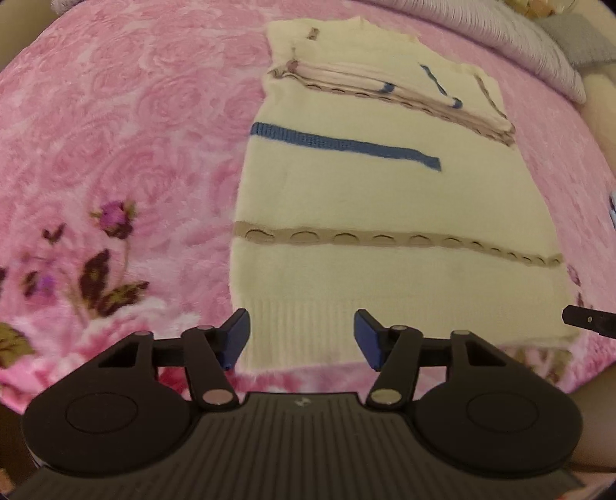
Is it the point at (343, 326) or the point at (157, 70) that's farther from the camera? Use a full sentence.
Ranking the point at (343, 326) and the point at (157, 70) by depth, the farther comes out as the point at (157, 70).
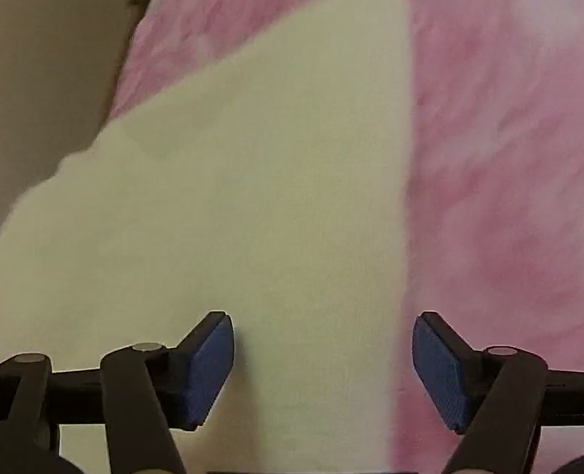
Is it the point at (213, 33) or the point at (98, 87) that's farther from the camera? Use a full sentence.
Ranking the point at (213, 33) and the point at (98, 87) by depth, the farther comes out as the point at (98, 87).
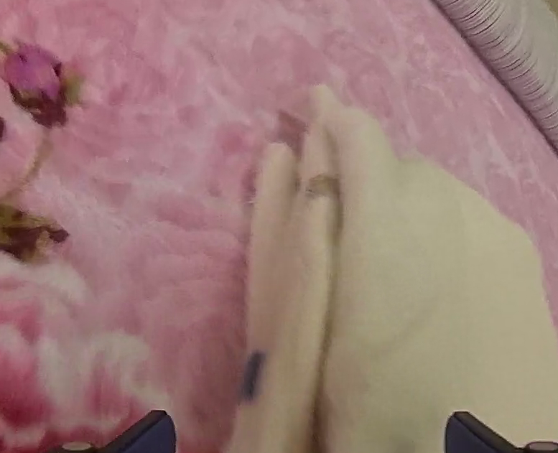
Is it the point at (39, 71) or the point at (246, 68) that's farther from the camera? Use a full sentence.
Ranking the point at (39, 71) and the point at (246, 68) by depth, the farther comes out as the point at (246, 68).
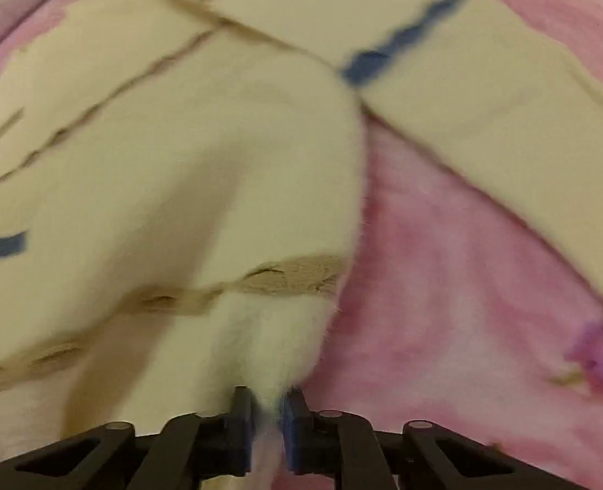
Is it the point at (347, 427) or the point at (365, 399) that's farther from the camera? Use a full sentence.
Ranking the point at (347, 427) and the point at (365, 399) by depth, the farther comes out as the point at (365, 399).
